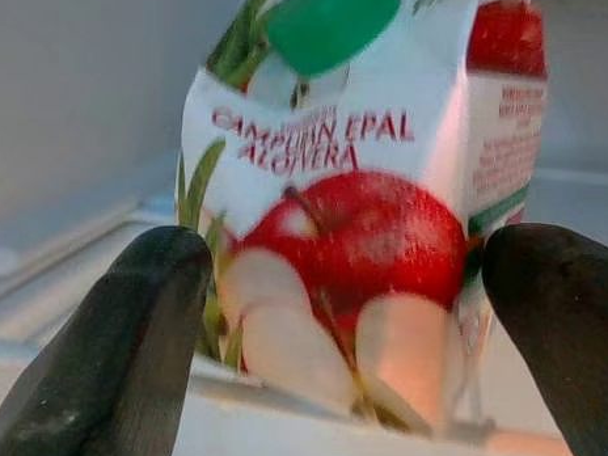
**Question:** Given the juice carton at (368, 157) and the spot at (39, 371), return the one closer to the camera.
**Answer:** The spot at (39, 371) is closest.

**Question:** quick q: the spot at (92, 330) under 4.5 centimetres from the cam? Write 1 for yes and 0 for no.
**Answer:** 0

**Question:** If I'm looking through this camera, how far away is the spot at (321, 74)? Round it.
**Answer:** Looks like 11 centimetres.

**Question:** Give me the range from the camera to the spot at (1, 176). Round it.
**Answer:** Estimated at 17 centimetres.

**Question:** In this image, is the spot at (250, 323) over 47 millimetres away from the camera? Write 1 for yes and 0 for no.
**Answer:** 1

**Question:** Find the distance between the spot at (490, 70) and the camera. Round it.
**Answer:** That's 10 centimetres.

